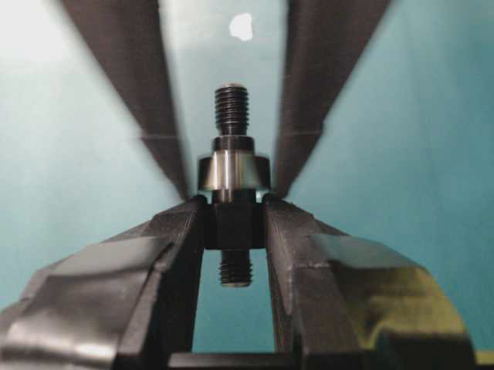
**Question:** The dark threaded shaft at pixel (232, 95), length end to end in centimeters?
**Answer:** ~1.6 centimeters

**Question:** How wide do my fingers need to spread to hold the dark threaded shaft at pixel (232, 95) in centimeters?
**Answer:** ~1.0 centimeters

